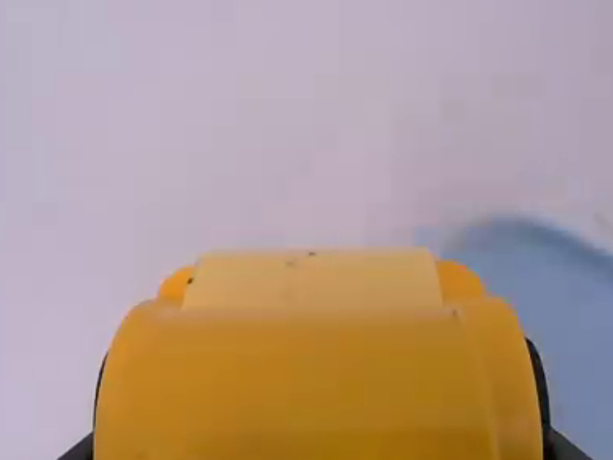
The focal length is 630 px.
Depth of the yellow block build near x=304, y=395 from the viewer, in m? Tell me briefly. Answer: 0.068 m, roughly.
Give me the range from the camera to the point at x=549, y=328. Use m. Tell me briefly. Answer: 0.239 m, roughly.
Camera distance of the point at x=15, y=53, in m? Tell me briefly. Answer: Depth: 0.242 m.
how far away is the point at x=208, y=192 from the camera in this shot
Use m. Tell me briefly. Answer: Close to 0.238 m.
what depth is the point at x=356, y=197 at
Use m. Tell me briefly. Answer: 0.247 m from the camera.
